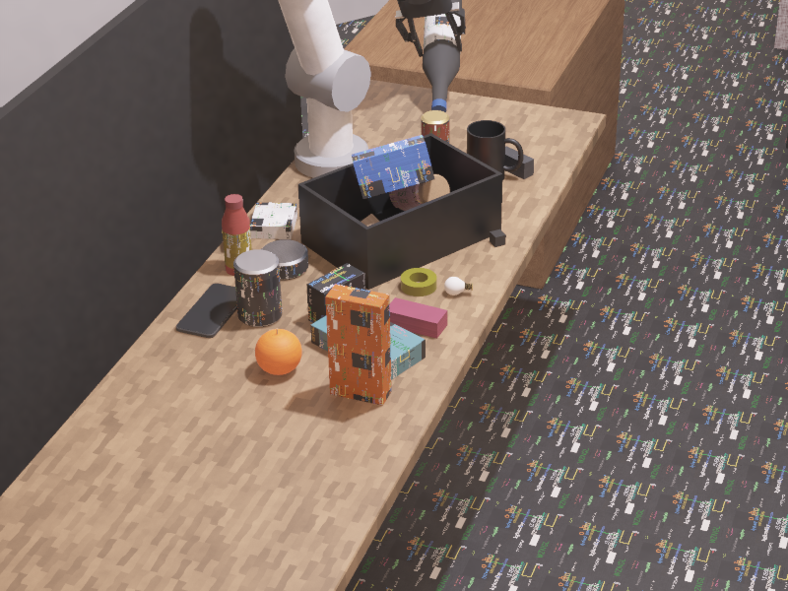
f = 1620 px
[request] what is distance of the bulb at (456, 286) to the camera
[reply] 2.73 metres
[request] What's the distance from my viewpoint to the point at (293, 467)?
[reply] 2.37 metres
[request] Compute the depth of the block at (418, 317) in camera coordinates.
[reply] 2.64 metres
[request] Depth of the box at (273, 221) from the viewer?
[reply] 2.91 metres
[request] Guess how far the can at (290, 257) is from the lens.
[reply] 2.79 metres
